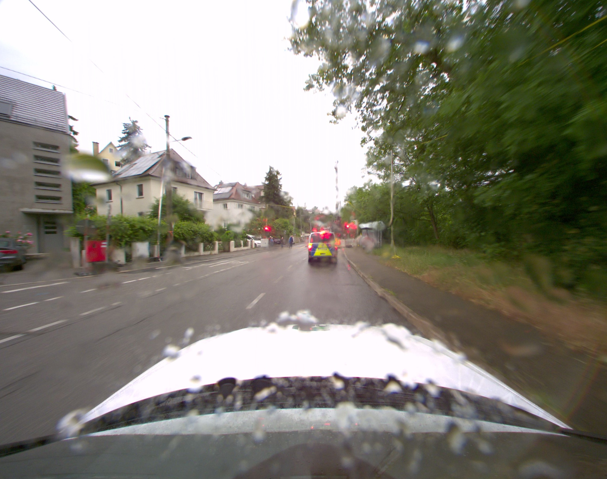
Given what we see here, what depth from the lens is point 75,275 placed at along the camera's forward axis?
8.70 meters

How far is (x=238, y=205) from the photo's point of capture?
152 ft

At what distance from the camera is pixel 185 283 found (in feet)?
24.5

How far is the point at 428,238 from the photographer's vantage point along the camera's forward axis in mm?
20233

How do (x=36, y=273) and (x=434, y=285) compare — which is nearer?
(x=434, y=285)

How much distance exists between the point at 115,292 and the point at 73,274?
4.69 meters

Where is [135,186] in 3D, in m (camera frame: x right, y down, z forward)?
(-18.87, -5.53, 24.83)

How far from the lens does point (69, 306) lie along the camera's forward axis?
4896 mm

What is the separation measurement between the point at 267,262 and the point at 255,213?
113ft

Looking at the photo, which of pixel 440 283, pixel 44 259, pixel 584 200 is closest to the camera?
pixel 584 200

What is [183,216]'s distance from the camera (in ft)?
70.3

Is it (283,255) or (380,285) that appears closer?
(380,285)

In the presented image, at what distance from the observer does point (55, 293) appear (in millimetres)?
6025

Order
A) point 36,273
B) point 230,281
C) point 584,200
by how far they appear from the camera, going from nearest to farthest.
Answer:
point 584,200 → point 230,281 → point 36,273

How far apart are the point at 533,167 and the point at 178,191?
1191 inches

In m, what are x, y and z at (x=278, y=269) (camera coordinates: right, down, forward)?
(-1.42, 1.48, 10.97)

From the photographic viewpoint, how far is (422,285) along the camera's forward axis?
20.3ft

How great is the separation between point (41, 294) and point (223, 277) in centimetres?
466

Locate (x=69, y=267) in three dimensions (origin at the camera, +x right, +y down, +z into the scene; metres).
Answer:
(-10.85, 1.34, 10.36)

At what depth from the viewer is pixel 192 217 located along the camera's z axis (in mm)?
21838

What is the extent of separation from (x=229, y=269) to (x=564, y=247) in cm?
1075

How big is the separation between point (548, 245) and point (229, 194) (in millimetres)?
43683

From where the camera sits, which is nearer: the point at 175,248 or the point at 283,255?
the point at 175,248
